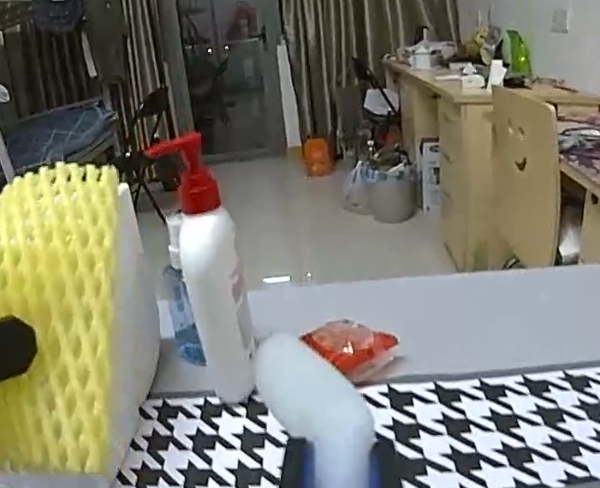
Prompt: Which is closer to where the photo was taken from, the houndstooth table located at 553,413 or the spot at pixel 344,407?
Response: The spot at pixel 344,407.

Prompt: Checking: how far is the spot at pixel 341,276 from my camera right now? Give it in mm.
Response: 2163 mm.

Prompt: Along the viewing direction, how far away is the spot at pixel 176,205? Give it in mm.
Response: 3230 mm.

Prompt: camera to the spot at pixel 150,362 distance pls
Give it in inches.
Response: 16.4 in.

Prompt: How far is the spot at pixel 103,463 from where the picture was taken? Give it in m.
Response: 0.145 m.

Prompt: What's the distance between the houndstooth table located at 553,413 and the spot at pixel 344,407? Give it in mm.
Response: 286 mm.

